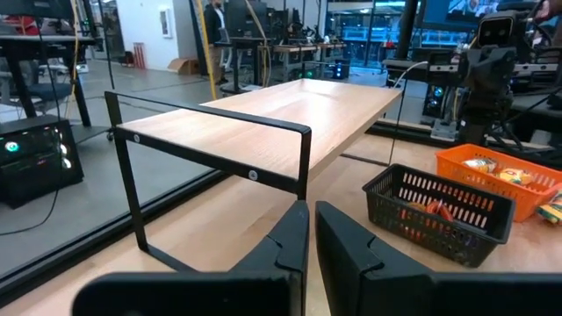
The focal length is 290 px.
dist the point at (x=342, y=277) to the point at (x=3, y=182), in cm?
Answer: 222 centimeters
Report the depth value at the point at (x=392, y=29). (Unit: cm)
Answer: 361 centimeters
Is the distance from the camera to the point at (x=342, y=277) smaller than the distance from the camera to the point at (x=133, y=183)?
Answer: Yes
